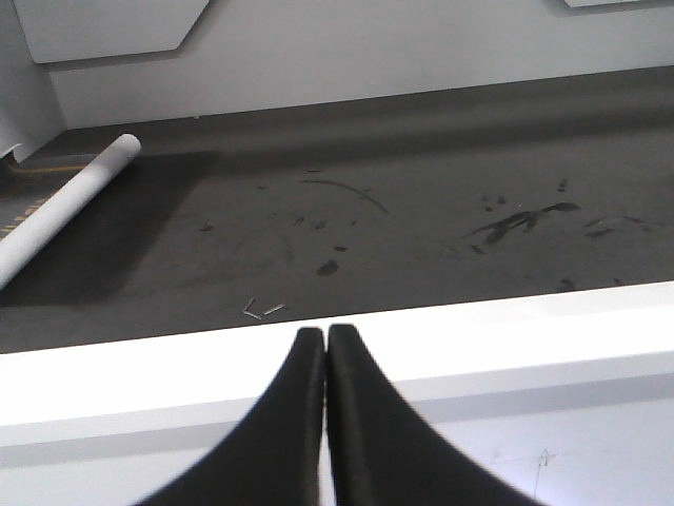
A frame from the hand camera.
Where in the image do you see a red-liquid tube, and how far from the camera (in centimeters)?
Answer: I can't answer that: there isn't a red-liquid tube in the photo.
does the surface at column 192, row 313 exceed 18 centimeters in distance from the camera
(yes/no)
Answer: Yes.
